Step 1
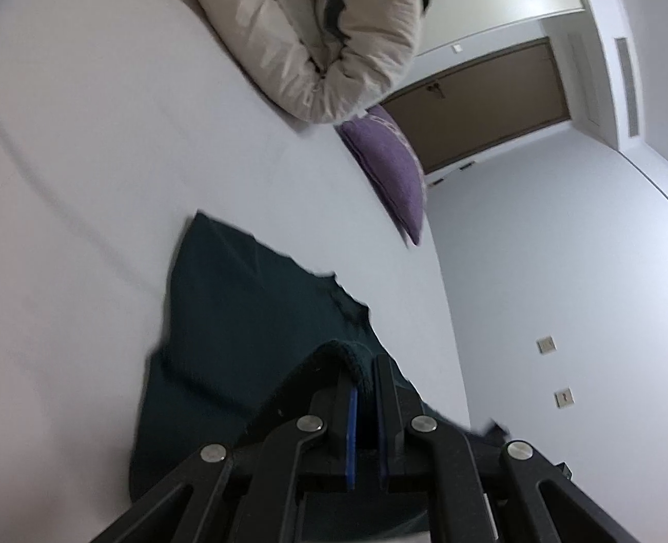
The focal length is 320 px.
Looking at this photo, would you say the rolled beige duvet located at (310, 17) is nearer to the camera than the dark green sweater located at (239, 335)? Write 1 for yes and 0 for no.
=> 0
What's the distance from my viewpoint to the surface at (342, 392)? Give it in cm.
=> about 9.5 centimeters
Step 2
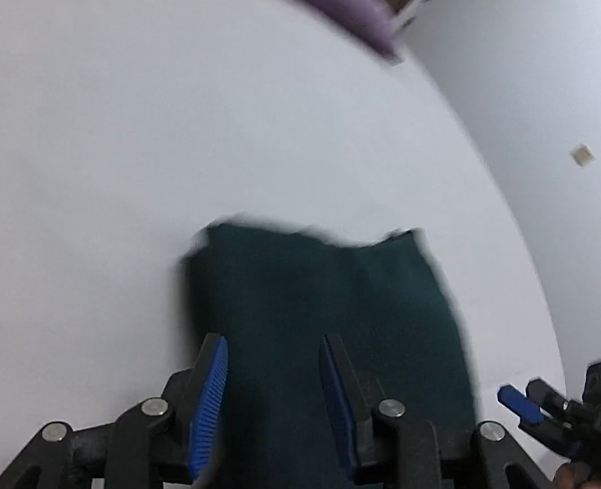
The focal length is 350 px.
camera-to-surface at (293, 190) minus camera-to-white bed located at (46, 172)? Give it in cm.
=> about 13.6 centimeters
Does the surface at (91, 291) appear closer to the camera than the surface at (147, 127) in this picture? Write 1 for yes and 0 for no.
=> 1
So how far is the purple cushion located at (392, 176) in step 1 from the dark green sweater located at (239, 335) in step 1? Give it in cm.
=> about 71.4 centimeters
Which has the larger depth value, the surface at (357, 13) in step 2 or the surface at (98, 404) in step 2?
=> the surface at (357, 13) in step 2
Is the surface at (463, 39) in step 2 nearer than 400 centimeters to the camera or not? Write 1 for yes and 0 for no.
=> 1
